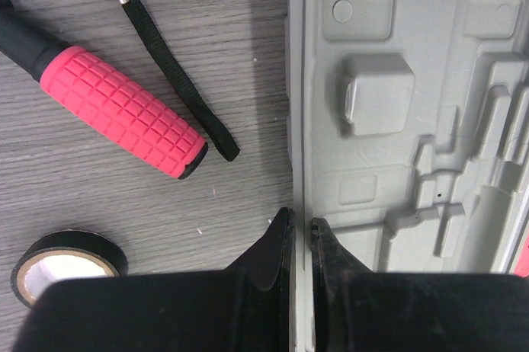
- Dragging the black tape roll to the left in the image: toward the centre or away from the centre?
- away from the centre
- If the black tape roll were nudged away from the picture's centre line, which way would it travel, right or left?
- left
